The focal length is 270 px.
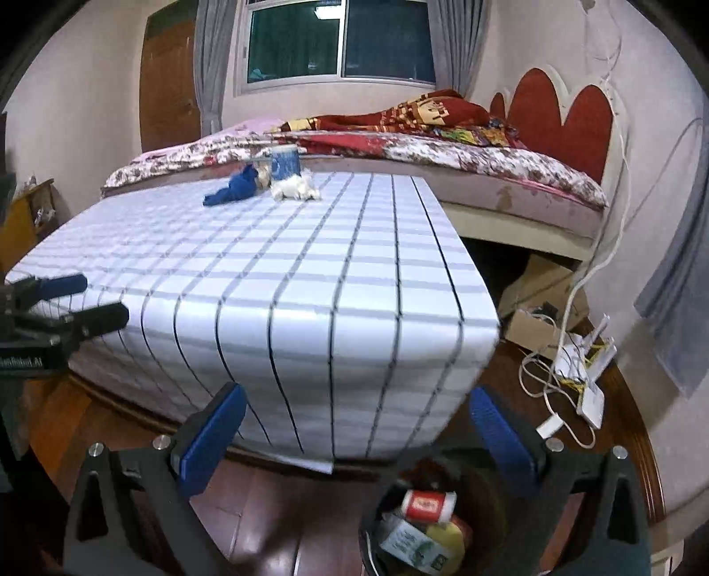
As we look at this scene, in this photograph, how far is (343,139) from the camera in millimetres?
638

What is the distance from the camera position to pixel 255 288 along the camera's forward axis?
0.21m

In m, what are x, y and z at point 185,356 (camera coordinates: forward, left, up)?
(0.207, 0.154, -0.046)

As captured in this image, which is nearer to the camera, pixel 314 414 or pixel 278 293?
pixel 278 293

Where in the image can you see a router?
(585, 386)

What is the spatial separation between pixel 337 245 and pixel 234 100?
2.36 meters

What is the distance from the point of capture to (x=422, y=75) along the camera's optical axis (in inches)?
59.27

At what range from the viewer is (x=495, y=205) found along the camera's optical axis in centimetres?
67.3

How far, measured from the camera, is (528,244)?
73.9 cm

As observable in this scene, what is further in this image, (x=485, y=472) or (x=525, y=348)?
(x=525, y=348)

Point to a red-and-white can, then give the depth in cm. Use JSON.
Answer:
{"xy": [428, 505], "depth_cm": 32.9}

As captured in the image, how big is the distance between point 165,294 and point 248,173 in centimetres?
31.7

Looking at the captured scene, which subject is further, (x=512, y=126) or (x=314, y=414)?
(x=512, y=126)

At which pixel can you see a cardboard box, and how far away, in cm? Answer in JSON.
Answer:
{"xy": [532, 328], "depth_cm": 70.0}

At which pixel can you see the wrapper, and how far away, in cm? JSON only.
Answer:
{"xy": [235, 188], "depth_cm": 41.4}

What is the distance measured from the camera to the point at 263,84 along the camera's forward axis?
157.0cm

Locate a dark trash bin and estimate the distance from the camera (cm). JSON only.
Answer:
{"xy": [485, 505], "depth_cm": 31.6}

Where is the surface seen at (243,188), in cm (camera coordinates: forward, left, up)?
(42.2, 20.0, 20.6)

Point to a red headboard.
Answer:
(563,115)

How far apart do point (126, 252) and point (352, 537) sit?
0.60 meters

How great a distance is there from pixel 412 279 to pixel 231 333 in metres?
0.15

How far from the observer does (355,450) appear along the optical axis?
32.3 cm

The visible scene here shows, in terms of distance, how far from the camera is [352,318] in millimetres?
188
